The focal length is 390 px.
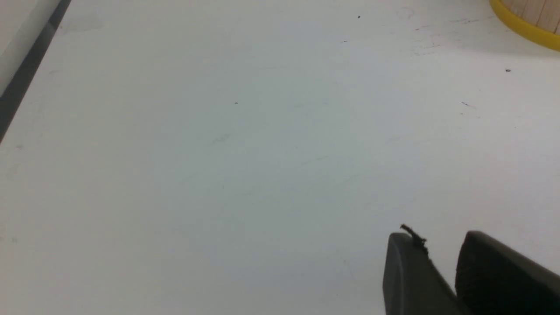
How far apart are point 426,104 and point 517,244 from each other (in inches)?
5.76

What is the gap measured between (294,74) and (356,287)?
0.24m

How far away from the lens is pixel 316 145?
1.167 ft

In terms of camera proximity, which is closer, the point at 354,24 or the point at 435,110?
the point at 435,110

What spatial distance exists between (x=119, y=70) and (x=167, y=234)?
261 mm

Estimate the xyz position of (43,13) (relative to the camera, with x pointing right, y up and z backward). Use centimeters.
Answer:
(-34.5, 21.6, -57.2)

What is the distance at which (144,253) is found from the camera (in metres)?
0.32

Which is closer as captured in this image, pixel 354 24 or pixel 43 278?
pixel 43 278

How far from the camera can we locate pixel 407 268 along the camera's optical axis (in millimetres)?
95

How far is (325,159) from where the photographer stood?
345mm

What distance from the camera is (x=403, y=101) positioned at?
0.37m

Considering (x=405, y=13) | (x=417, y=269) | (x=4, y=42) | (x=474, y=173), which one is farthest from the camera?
(x=4, y=42)

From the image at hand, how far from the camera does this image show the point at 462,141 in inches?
13.03

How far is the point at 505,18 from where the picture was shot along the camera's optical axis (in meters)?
0.41

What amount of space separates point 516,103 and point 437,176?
106 millimetres

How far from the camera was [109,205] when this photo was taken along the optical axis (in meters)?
0.35

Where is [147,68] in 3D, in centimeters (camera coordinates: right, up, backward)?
(-16.3, 11.3, -48.1)

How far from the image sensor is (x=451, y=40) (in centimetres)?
41.2

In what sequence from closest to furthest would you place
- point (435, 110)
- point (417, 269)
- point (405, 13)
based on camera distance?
point (417, 269)
point (435, 110)
point (405, 13)

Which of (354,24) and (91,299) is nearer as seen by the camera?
(91,299)

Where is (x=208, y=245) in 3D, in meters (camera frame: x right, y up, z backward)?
(-0.058, -0.066, -0.312)

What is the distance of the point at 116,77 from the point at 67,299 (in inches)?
10.84

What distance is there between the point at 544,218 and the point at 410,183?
0.304 ft
